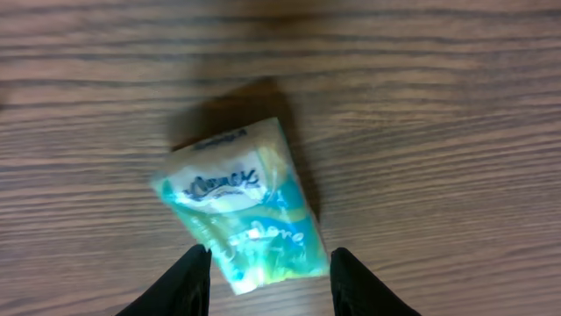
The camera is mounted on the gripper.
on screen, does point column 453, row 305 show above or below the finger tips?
Below.
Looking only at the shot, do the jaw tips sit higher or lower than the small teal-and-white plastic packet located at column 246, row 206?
Lower.
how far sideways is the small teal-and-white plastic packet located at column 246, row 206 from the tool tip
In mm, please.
Left: 12 mm.
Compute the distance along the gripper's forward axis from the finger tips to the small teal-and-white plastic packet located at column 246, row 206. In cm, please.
Approx. 2.0 cm.
